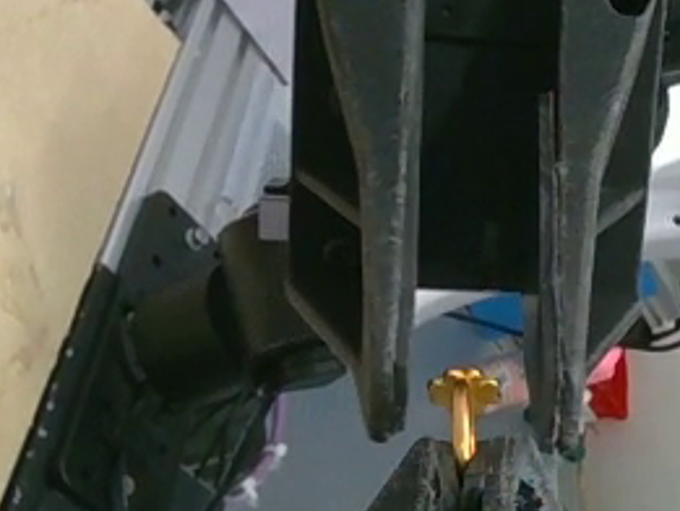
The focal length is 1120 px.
In this photo, of the surface at <29, 431> and the surface at <188, 194>, the more distant one is the surface at <188, 194>.
In this photo, of the surface at <558, 290> and the surface at <136, 486>, the more distant one is the surface at <136, 486>.
In this photo, of the surface at <608, 186> and the surface at <157, 355>, the more distant one is the surface at <157, 355>.
The segment joining the surface at <157, 355> and the surface at <188, 194> has a length of 6 in.
The surface at <376, 144> appears at a camera distance of 7 in.
